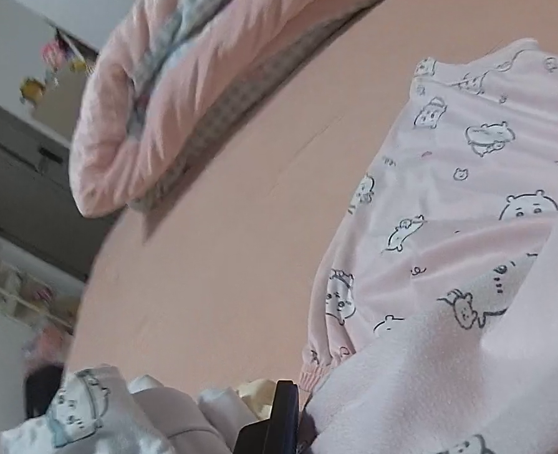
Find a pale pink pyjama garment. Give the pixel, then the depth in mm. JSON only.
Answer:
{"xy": [475, 214], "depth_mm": 224}

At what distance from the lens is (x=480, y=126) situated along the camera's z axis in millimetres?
266

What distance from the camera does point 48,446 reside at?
13.0cm

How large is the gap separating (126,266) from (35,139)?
6.652 feet

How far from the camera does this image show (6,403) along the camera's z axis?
61.32 inches

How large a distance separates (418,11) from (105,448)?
61.9 centimetres

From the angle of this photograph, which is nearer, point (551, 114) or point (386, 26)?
point (551, 114)

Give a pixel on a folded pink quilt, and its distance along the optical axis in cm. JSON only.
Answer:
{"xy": [219, 28], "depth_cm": 64.7}

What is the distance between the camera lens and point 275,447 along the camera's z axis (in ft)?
0.252

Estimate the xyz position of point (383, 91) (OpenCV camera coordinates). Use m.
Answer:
(0.118, -0.163, 0.422)

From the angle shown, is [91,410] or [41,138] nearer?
[91,410]

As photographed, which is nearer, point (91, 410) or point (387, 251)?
point (91, 410)

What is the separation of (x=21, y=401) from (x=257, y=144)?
2.033m

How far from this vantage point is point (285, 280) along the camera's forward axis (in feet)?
1.175

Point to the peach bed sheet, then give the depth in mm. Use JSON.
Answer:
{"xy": [255, 239], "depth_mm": 452}

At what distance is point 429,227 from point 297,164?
253 mm

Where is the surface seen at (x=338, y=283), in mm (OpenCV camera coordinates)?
(44, 41, 279)

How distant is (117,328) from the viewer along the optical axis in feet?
2.349

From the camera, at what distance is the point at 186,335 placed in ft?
1.503

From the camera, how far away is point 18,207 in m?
2.446
